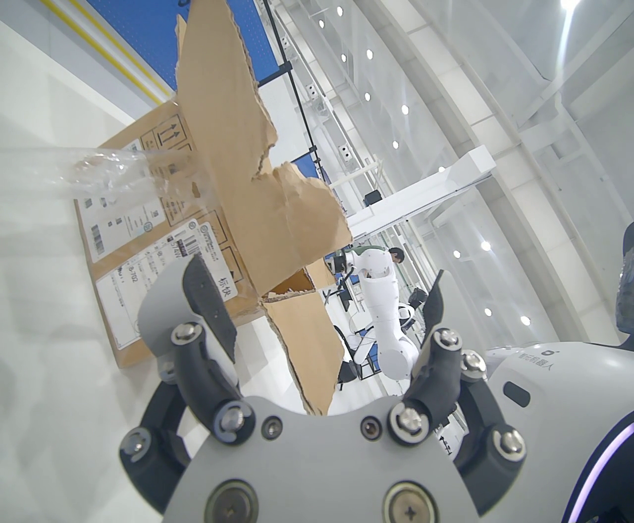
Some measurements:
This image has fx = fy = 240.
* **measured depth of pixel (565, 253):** 13 feet
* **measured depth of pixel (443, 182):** 16 feet
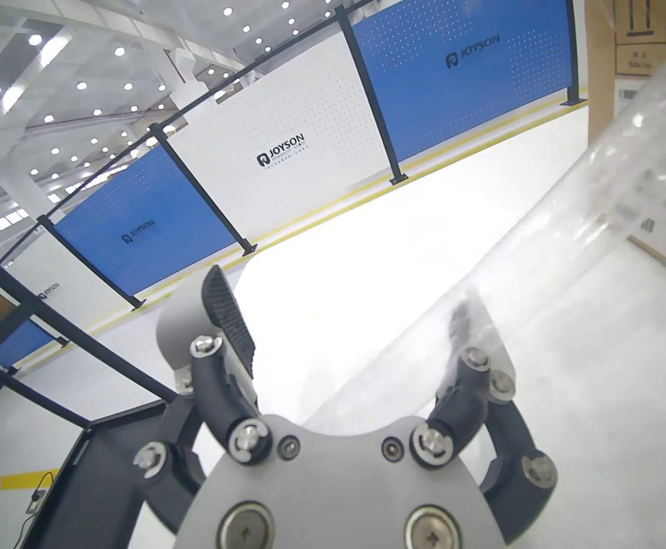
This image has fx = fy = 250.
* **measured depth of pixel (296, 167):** 6 feet
